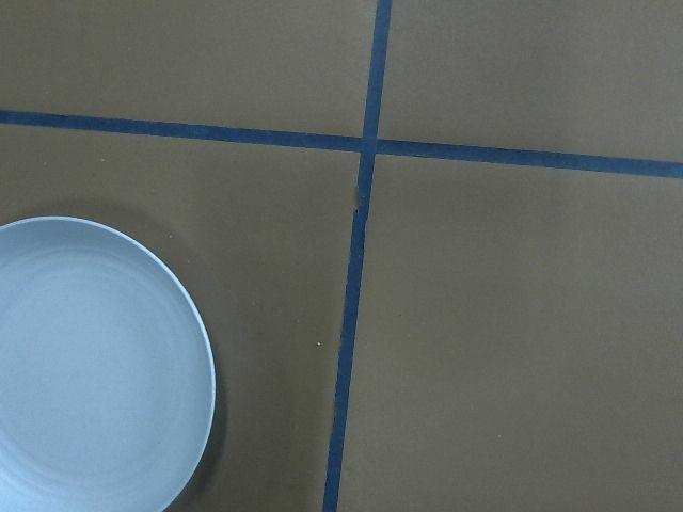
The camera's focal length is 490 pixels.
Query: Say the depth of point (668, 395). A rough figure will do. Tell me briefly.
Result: Estimated at 329 millimetres.
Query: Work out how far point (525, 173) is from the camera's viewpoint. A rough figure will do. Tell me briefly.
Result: 335 millimetres or so.
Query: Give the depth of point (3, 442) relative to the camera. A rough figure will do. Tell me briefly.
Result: The camera is 368 millimetres from point (3, 442).
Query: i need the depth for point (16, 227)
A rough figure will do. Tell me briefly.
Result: That's 345 millimetres.
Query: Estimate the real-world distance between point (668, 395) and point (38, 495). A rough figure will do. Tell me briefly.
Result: About 452 millimetres.
